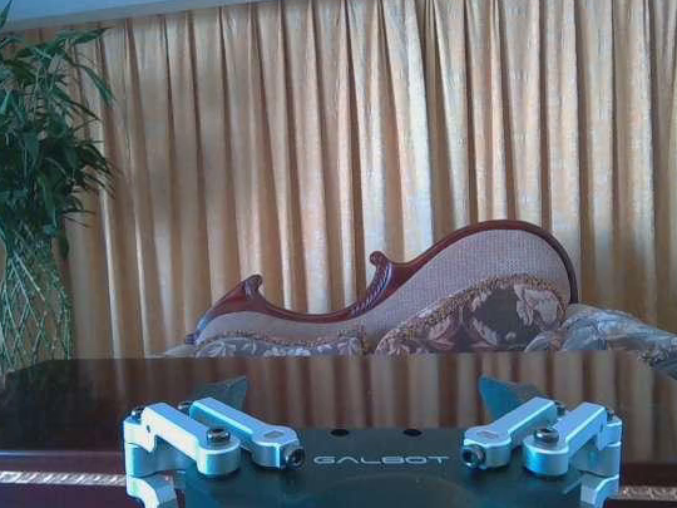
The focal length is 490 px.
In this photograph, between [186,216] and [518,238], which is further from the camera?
[186,216]

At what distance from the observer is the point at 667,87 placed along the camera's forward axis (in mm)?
2476

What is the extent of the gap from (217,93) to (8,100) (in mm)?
1038

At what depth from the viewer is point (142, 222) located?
112.35 inches

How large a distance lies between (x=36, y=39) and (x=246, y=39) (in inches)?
48.72

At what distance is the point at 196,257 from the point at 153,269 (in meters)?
0.27

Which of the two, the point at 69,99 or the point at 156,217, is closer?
the point at 69,99

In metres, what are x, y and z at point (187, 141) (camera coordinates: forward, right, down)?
(2.799, -0.855, -0.639)

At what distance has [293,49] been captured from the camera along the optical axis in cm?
269.3

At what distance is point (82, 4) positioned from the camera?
253.8 centimetres

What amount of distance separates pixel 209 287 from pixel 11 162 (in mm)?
1144

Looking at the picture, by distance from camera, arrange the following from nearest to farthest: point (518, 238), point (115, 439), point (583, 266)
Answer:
point (115, 439)
point (518, 238)
point (583, 266)

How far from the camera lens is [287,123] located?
8.924 ft

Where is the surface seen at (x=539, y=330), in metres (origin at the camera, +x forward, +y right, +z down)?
(1.720, 0.714, 0.272)

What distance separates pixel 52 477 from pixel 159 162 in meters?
2.48

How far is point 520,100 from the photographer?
255.8 cm

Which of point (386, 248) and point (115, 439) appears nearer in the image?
point (115, 439)

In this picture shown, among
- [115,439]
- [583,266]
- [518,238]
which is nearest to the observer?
[115,439]

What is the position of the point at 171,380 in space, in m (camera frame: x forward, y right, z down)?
(0.837, -0.289, 0.219)

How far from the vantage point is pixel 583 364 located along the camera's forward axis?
0.79m

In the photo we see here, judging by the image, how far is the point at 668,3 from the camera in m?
2.44

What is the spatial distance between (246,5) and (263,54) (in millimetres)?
282

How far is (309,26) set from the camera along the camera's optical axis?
2670 mm
